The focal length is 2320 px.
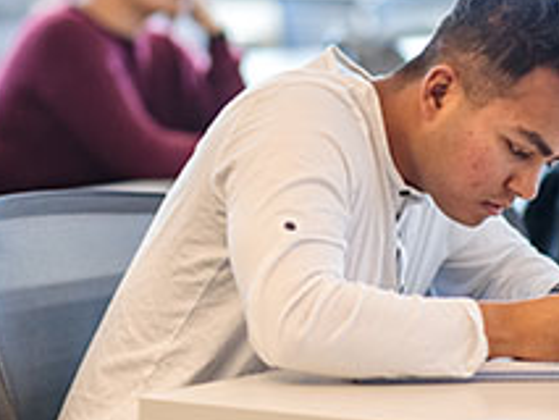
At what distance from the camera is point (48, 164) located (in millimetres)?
4625

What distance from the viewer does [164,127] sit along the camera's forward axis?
508 centimetres

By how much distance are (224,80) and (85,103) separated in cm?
73

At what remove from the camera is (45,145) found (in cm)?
463

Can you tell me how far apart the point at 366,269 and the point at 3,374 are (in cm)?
42

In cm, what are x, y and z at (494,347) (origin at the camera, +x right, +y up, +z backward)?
(22, -14, -244)

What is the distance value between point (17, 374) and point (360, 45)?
377cm

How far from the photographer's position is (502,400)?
2278mm

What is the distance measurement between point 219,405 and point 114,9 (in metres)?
2.79

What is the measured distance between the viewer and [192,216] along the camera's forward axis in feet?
8.22

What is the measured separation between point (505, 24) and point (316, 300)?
38cm

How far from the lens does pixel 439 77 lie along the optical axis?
2.48 m

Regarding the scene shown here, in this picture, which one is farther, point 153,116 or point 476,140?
point 153,116

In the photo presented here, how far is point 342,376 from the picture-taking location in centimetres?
236

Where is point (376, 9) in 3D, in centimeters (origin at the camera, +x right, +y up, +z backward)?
(38, 80, -925)

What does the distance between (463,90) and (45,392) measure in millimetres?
594

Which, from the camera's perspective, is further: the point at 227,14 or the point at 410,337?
the point at 227,14

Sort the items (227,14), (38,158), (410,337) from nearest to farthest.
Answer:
(410,337)
(38,158)
(227,14)

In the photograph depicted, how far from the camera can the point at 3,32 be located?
937cm

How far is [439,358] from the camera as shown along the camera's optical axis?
2353mm

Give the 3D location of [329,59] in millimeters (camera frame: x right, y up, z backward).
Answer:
(55, 167, -2575)

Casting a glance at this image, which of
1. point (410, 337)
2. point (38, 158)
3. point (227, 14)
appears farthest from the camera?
point (227, 14)

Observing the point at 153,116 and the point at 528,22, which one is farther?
the point at 153,116
